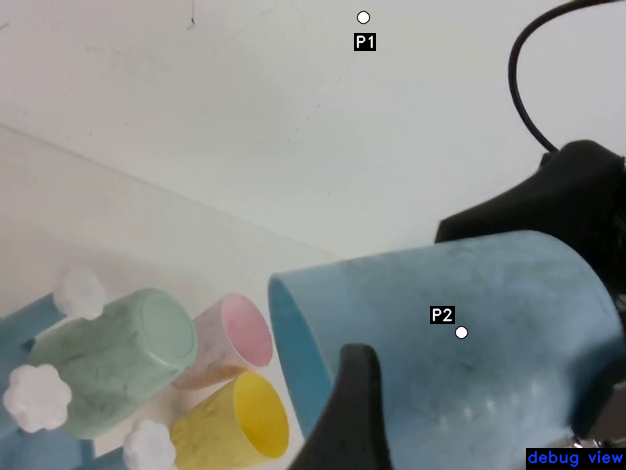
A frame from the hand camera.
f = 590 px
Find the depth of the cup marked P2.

Roughly 152 mm from the viewpoint.

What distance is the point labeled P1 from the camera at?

Its depth is about 584 mm.

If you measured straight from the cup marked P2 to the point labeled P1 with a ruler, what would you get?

Just about 497 mm.

